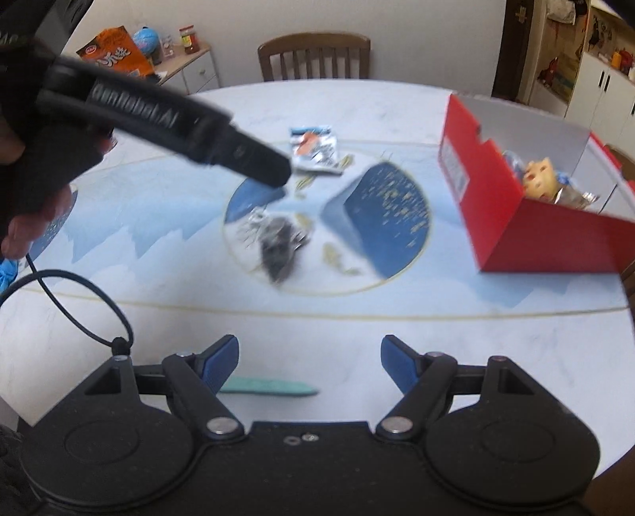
- For the point at (179,55) and the point at (287,279), how much farther from the camera is the first?
- 624 mm
- For the point at (318,106) and the point at (129,392), how much farther from the camera is the first?
- 412 mm
- For the point at (210,198) and the point at (113,333), how much farther from the camera is the first?
- 101 mm
- In this picture, how far from the camera is the point at (94,437)?
- 42 mm
- What is the true 3D distance from the point at (318,106) to the point at (179,55)?
- 923 mm
